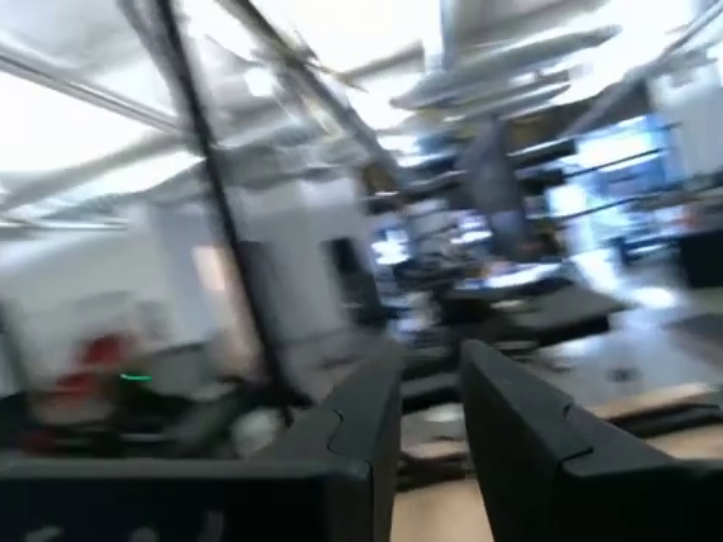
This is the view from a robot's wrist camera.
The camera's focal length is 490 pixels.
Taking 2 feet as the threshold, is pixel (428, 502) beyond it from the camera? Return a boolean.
True

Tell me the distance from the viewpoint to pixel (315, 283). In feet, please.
Approx. 19.8 feet

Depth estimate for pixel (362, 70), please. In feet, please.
Approx. 15.6 feet

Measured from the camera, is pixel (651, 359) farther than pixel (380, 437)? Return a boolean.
True

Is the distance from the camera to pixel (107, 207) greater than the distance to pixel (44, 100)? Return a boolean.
True

